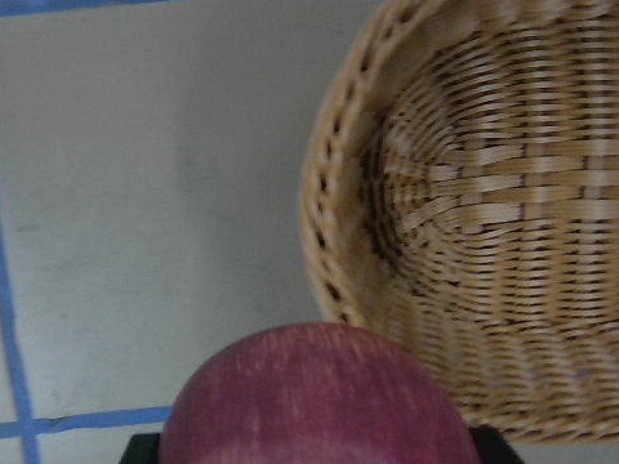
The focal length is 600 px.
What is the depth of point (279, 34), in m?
0.319
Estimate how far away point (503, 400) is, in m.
0.298
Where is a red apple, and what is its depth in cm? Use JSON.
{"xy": [308, 436], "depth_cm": 11.6}
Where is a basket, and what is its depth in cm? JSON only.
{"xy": [489, 195], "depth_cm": 32.8}
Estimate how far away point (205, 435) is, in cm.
12.3
